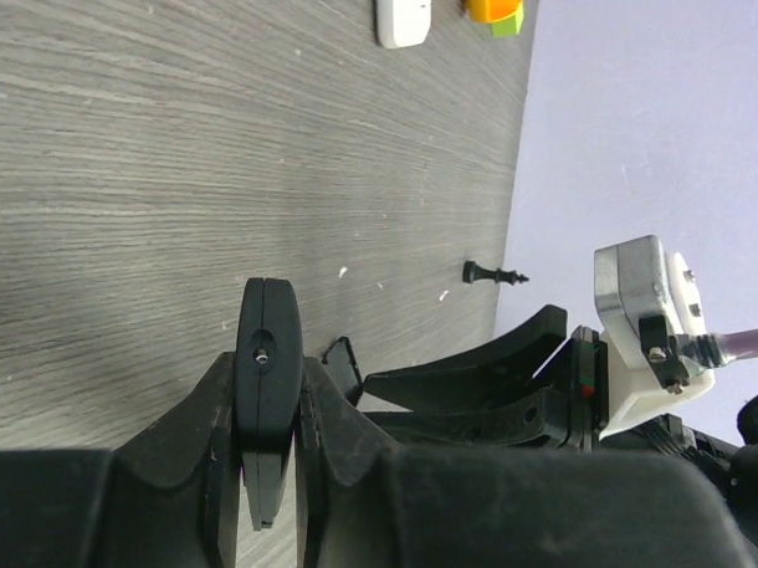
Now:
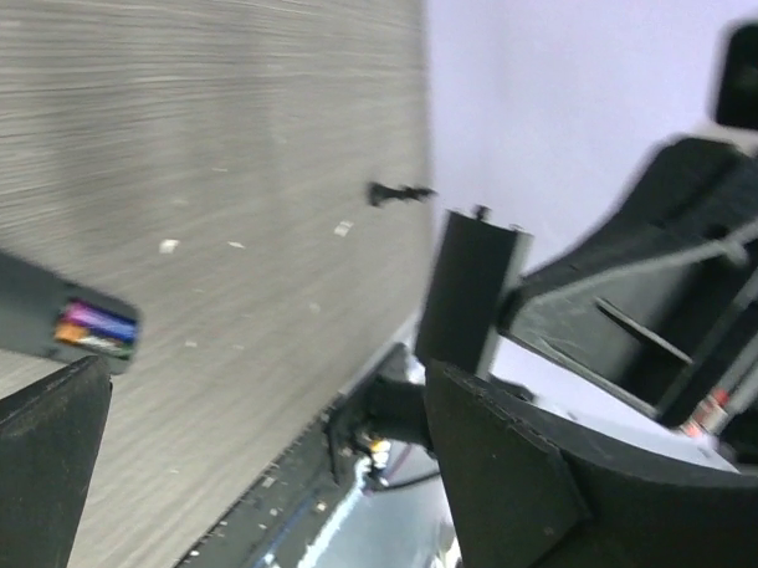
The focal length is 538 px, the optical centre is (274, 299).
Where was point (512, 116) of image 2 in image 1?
[588, 226]
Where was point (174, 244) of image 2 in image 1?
[345, 272]
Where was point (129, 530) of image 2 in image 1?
[265, 534]
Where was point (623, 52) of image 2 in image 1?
[701, 188]
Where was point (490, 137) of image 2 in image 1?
[563, 241]
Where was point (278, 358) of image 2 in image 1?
hidden
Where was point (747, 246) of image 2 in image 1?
out of view
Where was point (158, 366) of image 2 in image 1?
hidden
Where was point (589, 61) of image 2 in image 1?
[668, 190]
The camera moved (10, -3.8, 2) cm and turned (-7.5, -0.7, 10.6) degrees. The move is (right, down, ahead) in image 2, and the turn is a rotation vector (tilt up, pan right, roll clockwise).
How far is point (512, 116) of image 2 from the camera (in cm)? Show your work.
Match in image 1: (588, 226)
Lens distortion: small
With the camera's turn undone = (588, 226) rotated by (7.5, 0.7, -10.6) degrees = (582, 92)
Shift in x = 582 − 512 = 70 px
Pixels from centre = 582 − 274 = 308 px
Depth = (focal length × move right − pixels from centre × move ahead) / shift = (538 × 10 − 308 × 2) / 70 = (5380 − 616) / 70 = 4764 / 70 = 68.1 cm
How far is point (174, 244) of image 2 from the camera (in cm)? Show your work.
Match in image 1: (345, 272)
Lens distortion: small
With the camera's turn undone = (345, 272) rotated by (7.5, 0.7, -10.6) degrees = (340, 187)
Shift in x = 340 − 174 = 166 px
Pixels from centre = 340 − 274 = 66 px
Depth = (focal length × move right − pixels from centre × move ahead) / shift = (538 × 10 − 66 × 2) / 166 = (5380 − 132) / 166 = 5248 / 166 = 31.6 cm
